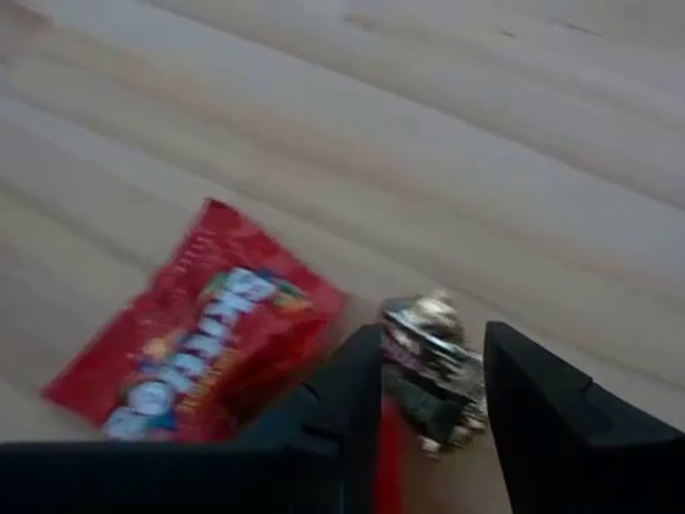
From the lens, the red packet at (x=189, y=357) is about 131 millimetres away.
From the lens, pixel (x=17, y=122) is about 186 millimetres away.
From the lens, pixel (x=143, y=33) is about 191 millimetres away.
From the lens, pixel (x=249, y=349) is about 124 millimetres away.
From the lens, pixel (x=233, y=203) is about 162 millimetres away.
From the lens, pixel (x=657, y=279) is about 134 millimetres away.
